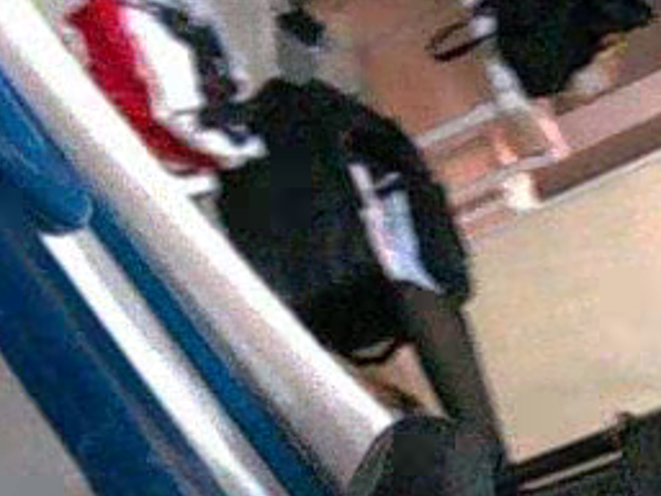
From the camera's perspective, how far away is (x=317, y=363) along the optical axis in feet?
0.393

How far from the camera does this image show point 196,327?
111mm

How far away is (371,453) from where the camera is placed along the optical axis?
3.52 inches

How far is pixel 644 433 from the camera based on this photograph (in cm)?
9.0
